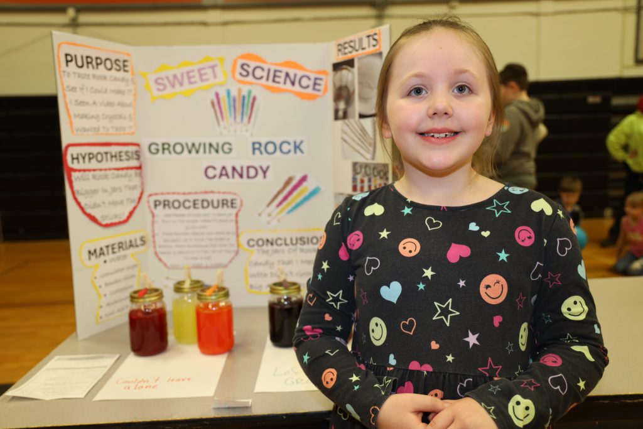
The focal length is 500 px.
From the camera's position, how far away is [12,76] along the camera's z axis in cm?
642

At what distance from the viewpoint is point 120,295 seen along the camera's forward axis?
1680 mm

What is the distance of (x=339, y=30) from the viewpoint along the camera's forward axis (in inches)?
254

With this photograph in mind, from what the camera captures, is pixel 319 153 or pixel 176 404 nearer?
pixel 176 404

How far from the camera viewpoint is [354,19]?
6.43 metres

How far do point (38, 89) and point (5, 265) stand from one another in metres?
2.52

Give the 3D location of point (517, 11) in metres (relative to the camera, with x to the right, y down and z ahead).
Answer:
(2.52, -2.61, 6.49)

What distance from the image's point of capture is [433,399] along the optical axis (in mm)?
772

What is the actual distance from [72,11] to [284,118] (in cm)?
565

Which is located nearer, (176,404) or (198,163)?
(176,404)

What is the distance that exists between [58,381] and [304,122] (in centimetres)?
107

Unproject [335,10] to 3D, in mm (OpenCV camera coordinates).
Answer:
(172, -2591, 6414)

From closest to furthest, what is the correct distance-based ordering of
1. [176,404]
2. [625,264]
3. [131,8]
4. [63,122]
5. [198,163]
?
[176,404] → [63,122] → [198,163] → [625,264] → [131,8]

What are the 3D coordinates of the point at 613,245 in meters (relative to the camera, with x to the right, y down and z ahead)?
(3.07, 0.32, 5.30)

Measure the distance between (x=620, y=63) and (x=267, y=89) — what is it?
21.9ft

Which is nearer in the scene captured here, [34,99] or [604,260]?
[604,260]

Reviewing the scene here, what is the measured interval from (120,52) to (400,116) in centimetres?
117

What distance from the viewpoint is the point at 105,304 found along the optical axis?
63.9 inches

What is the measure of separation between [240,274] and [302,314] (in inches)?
35.5

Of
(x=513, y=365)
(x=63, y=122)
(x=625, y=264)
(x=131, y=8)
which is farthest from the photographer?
(x=131, y=8)

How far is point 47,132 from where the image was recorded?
6.59 metres

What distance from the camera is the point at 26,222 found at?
6.63 meters

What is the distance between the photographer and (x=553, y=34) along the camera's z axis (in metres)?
6.59
